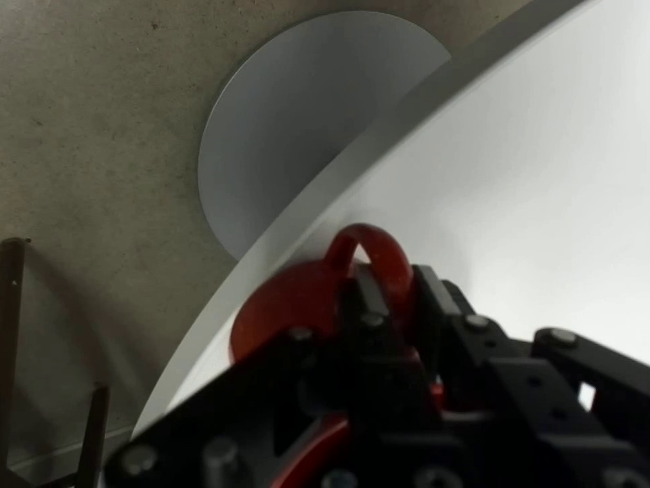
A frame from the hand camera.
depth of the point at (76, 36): 77.5 cm.
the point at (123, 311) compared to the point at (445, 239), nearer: The point at (445, 239).
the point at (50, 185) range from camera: 87.9 cm.
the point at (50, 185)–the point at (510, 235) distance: 87.3 cm.
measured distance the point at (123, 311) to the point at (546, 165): 101.7 cm.
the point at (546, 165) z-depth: 22.6 cm.
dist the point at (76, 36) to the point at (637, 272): 82.6 cm.
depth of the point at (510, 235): 24.2 cm.
